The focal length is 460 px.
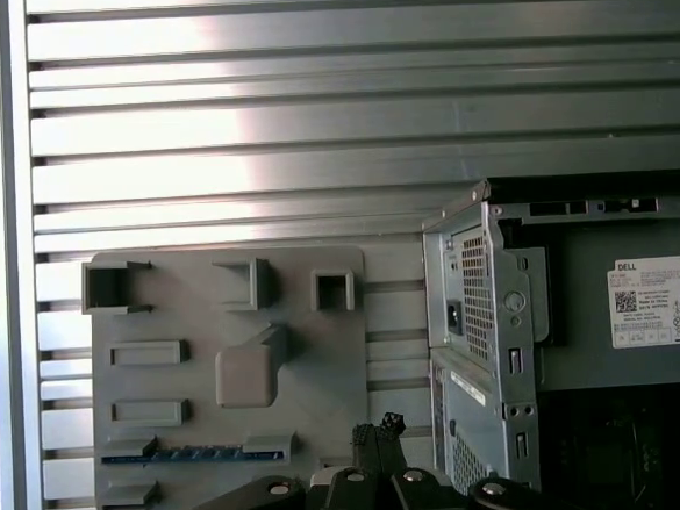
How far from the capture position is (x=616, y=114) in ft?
1.26

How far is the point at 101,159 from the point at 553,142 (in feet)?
1.24

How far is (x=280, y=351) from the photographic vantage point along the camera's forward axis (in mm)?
331

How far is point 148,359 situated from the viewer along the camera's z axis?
358 mm

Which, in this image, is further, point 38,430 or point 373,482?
point 38,430

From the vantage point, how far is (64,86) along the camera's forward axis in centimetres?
38.7

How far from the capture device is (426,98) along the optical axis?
1.265ft

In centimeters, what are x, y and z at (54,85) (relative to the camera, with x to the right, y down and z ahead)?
(-23.9, -14.2, 38.7)

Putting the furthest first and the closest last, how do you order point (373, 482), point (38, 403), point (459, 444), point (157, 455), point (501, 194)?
1. point (38, 403)
2. point (157, 455)
3. point (459, 444)
4. point (501, 194)
5. point (373, 482)

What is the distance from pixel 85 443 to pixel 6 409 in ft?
0.23

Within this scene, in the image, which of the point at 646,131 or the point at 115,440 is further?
the point at 646,131

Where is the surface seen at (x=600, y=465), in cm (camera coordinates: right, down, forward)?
(20.3, 16.4, 34.9)

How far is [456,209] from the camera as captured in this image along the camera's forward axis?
0.863 feet

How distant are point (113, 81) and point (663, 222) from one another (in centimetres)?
40.5

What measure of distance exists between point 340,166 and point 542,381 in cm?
23.4

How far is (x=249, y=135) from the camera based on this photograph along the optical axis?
1.259 feet

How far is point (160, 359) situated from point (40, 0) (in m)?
0.32

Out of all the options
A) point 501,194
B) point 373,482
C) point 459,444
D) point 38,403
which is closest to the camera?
point 373,482

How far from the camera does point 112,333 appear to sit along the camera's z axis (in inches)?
14.52

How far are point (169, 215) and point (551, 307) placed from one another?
29.8 cm

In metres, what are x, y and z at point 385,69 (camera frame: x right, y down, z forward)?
(0.038, -0.155, 0.387)

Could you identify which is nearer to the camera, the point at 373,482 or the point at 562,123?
the point at 373,482

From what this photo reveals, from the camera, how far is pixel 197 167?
0.38 meters
